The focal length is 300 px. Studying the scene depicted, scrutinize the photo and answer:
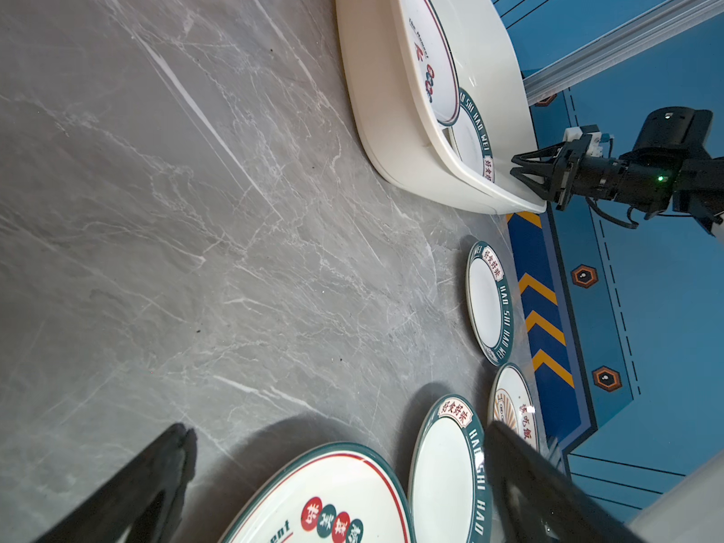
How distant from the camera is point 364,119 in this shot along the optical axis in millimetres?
299

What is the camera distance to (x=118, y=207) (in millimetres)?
151

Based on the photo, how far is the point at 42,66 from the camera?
0.135 metres

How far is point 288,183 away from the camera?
0.797ft

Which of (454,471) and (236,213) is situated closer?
(236,213)

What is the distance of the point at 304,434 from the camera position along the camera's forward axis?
0.219 m

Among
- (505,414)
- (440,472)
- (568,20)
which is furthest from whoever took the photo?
(568,20)

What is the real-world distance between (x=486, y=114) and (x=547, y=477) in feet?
2.227

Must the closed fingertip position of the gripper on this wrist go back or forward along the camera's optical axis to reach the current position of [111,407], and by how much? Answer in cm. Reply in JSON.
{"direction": "forward", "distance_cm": 4.4}

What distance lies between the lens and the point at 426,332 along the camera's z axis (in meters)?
0.367

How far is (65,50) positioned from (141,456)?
7.61 inches

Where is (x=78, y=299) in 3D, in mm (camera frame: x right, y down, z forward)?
(-135, 13, 134)

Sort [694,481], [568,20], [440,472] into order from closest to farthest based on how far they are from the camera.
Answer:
1. [440,472]
2. [694,481]
3. [568,20]

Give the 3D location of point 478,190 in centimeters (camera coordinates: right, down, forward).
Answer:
(12.3, -8.2, 33.5)

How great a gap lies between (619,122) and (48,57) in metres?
0.864

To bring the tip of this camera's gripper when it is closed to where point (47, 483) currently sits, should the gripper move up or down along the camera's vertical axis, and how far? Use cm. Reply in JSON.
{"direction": "down", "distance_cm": 3.4}

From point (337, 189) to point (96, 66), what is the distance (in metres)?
0.183

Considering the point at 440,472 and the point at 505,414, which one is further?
the point at 505,414

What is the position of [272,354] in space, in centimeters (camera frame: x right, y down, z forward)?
(-6.3, 5.3, 20.8)

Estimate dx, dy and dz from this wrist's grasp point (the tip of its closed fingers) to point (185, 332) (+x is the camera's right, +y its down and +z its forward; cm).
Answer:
(-9.4, -1.7, 7.3)

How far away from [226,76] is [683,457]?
893mm

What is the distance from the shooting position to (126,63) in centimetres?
16.4

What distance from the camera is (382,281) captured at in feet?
1.042

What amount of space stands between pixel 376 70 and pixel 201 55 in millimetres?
147

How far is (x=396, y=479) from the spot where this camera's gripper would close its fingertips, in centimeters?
19.0

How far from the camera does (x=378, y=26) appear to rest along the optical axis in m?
0.262

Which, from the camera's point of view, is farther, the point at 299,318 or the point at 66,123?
the point at 299,318
